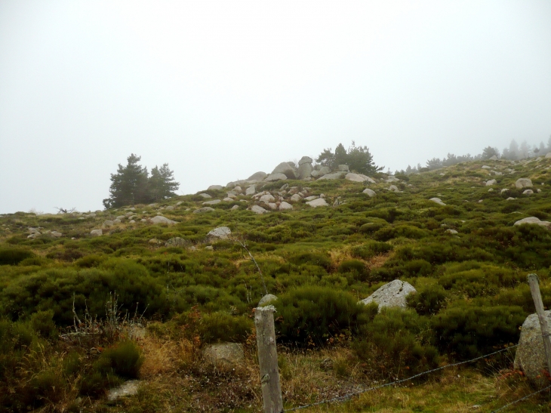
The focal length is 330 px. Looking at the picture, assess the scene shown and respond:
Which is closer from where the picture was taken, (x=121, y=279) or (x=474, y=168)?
(x=121, y=279)

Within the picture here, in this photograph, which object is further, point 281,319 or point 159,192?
point 159,192

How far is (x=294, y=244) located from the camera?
16.4 m

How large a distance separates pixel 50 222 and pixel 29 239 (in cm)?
927

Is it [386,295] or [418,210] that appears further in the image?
[418,210]

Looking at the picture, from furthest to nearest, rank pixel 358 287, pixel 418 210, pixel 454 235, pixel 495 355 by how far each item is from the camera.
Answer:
pixel 418 210 > pixel 454 235 > pixel 358 287 > pixel 495 355

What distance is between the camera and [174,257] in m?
12.4

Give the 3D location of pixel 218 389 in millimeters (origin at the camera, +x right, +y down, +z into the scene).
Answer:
(-849, 2720, 4902)

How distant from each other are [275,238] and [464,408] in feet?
46.0

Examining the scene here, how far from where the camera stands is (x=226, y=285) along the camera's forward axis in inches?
413

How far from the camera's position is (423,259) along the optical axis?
1182cm

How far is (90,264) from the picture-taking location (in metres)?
10.8

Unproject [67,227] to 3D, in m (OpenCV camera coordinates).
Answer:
(-15.67, 1.59, 24.81)

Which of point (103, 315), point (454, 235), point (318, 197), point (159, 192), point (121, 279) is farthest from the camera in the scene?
point (159, 192)

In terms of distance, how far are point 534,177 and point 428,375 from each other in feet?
103

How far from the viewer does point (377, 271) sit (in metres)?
11.3

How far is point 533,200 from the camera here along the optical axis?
810 inches

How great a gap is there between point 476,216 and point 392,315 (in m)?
14.6

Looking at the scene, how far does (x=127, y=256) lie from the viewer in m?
13.6

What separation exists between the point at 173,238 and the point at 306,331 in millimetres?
12003

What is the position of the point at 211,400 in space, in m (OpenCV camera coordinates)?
(-0.89, 2.70, 4.58)

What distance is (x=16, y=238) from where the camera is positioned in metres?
19.7

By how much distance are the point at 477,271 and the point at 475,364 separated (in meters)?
4.46
